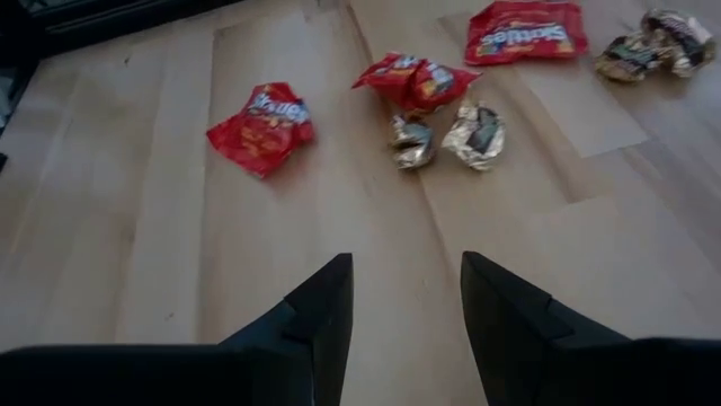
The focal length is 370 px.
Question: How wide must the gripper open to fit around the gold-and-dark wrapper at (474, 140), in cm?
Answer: 3.1cm

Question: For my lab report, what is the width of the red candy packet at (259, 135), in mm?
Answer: 63mm

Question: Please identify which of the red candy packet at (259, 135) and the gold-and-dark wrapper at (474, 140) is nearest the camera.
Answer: the gold-and-dark wrapper

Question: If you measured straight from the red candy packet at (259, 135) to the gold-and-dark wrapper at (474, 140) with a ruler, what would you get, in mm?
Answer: 141mm

